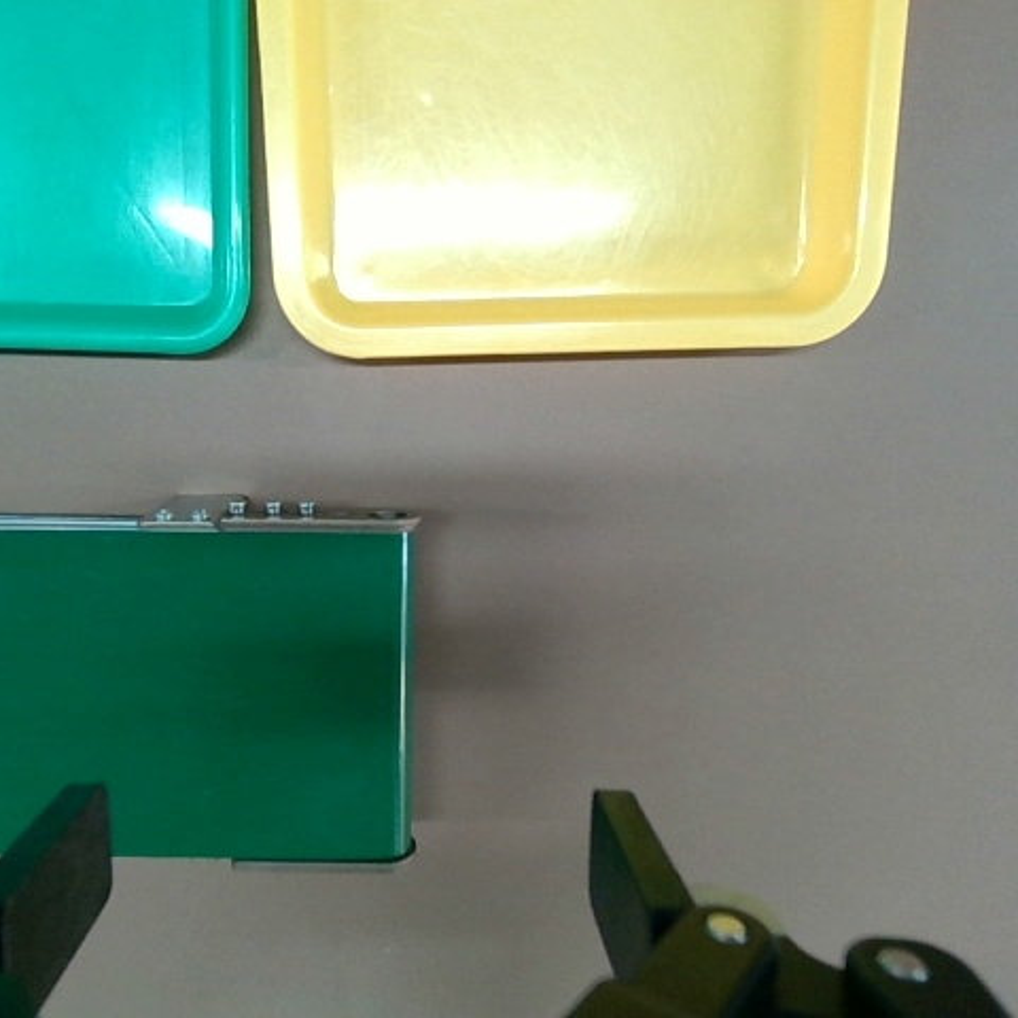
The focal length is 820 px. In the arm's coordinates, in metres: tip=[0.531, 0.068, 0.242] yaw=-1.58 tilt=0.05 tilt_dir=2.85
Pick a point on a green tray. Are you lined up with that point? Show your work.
Green tray: at (13, 174)
Spot straight below the gripper: (388, 583)
Offset right in the picture ~ -0.172 m
Offset up in the picture ~ 0.178 m
Picture right, in the arm's axes = (cos(yaw), sin(yaw)) = (cos(-1.58), sin(-1.58)) = (-0.009, -1.000)
Picture up, in the arm's axes = (-sin(yaw), cos(yaw)) = (1.000, -0.009)
Move = offset right * picture right + offset up * picture up = -0.172 * (-0.009, -1.000) + 0.178 * (1.000, -0.009) = (0.180, 0.170) m
Goal = tip + move = (0.531, 0.068) + (0.180, 0.170) = (0.711, 0.238) m
Length of the move = sqrt(0.180**2 + 0.170**2) = 0.248 m
Lined up (within 0.02 m)? 0.248 >= 0.02, so no
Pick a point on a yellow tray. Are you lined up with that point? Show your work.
Yellow tray: at (507, 179)
Spot straight below the gripper: (388, 583)
Offset right in the picture ~ 0.054 m
Offset up in the picture ~ 0.174 m
Picture right, in the arm's axes = (cos(yaw), sin(yaw)) = (cos(-1.58), sin(-1.58)) = (-0.009, -1.000)
Picture up, in the arm's axes = (-sin(yaw), cos(yaw)) = (1.000, -0.009)
Move = offset right * picture right + offset up * picture up = 0.054 * (-0.009, -1.000) + 0.174 * (1.000, -0.009) = (0.174, -0.056) m
Goal = tip + move = (0.531, 0.068) + (0.174, -0.056) = (0.705, 0.012) m
Length of the move = sqrt(0.174**2 + (-0.056)**2) = 0.183 m
Lined up (within 0.02 m)? 0.183 >= 0.02, so no
